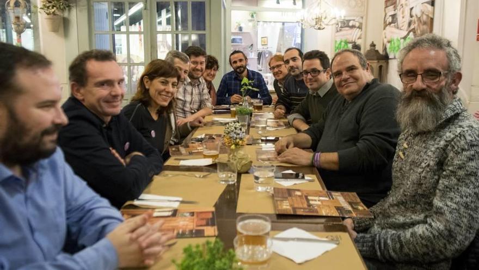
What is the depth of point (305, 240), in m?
1.315
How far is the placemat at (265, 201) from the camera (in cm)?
173.3
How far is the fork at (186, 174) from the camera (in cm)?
206.6
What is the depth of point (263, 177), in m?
1.870
